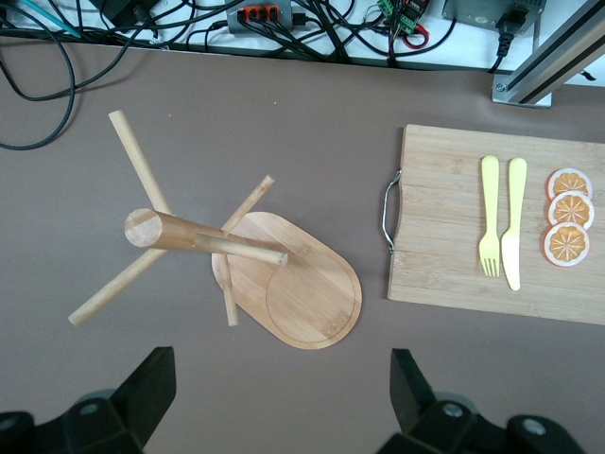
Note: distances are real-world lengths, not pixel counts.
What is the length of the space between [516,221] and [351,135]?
9.75 inches

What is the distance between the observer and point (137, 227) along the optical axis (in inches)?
8.82

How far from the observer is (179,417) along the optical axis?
494mm

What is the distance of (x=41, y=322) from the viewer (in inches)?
20.23

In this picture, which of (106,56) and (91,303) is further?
(106,56)

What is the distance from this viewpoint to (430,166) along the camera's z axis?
0.49 metres

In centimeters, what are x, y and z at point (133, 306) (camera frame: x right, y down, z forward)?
(-24.0, 10.6, 51.1)

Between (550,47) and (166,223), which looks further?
(550,47)

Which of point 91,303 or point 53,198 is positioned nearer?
point 91,303

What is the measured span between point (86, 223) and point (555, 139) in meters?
0.66

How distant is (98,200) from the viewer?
0.53 m

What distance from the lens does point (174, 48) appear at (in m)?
0.55

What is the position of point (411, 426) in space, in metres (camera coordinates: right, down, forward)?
(0.034, 0.062, 0.115)

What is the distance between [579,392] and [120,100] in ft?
2.46

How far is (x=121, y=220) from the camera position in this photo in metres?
0.52

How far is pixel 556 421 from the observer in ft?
1.55

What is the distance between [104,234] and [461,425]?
53.9 cm

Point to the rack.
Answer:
(237, 274)
